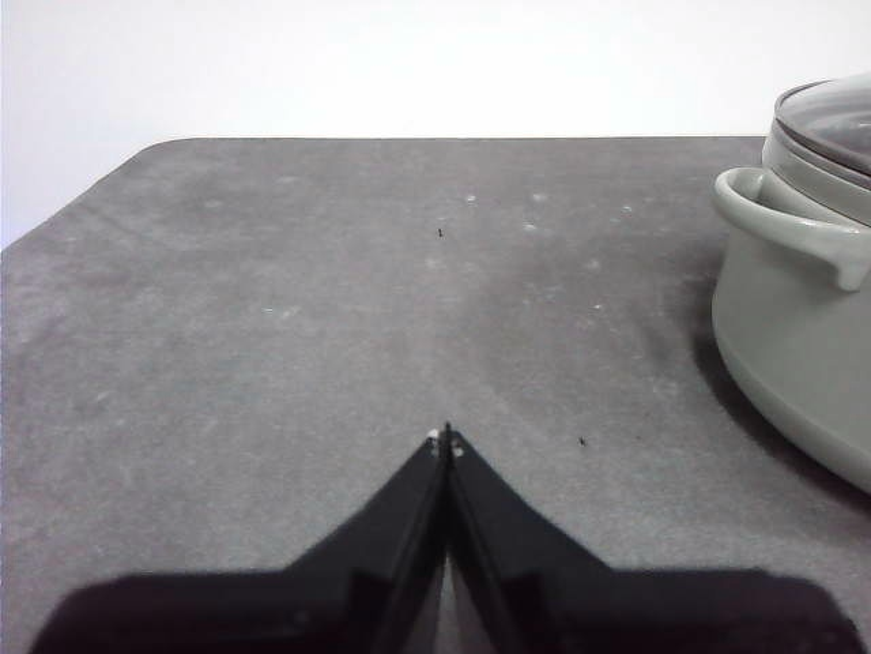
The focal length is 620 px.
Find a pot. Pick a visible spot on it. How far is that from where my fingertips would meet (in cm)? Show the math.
Where the fingertips would meet: at (445, 452), depth ≈ 13.3 cm
Pot: at (794, 285), depth ≈ 25.9 cm
Ahead = object depth - fingertip depth = 25.9 - 13.3 = 12.6 cm
Right of the fingertips ≈ 14.5 cm
Down from the fingertips ≈ -4.4 cm
Total distance = sqrt(ahead^2 + right^2 + down^2) = sqrt(12.6^2 + 14.5^2 + (-4.4)^2) = 19.7 cm
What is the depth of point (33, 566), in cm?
24.8
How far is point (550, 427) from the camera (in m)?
0.32
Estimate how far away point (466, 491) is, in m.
0.10
